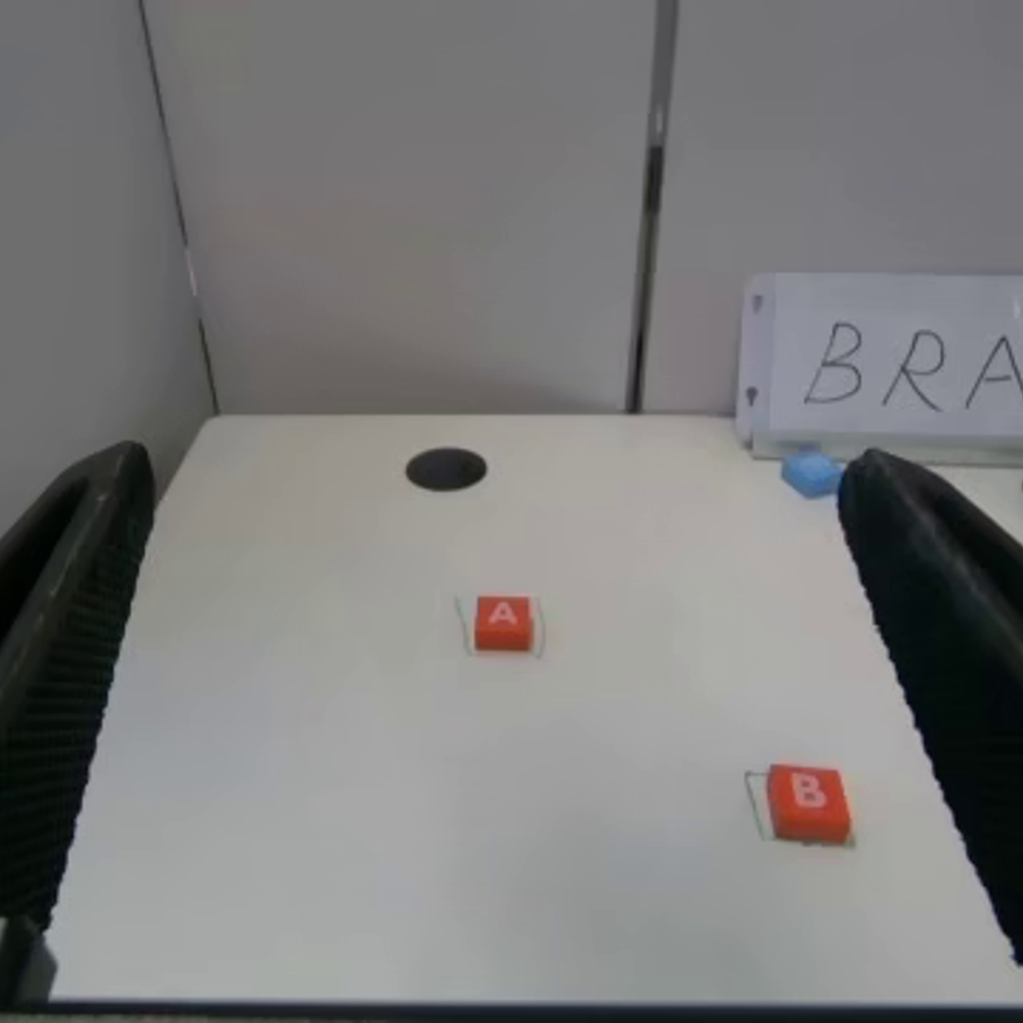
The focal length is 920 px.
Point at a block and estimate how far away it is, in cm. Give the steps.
Location: (811, 814)
Edges: (771, 804), (845, 804)
Apparent span = 845 - 771 = 74 px
Physical span ~ 3.2 cm
Depth = focal length * physical span / apparent span = 920 * 3.2 / 74 = 39.8 cm
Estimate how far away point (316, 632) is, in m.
0.530
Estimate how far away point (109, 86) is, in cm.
61.3
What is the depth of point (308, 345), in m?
0.752
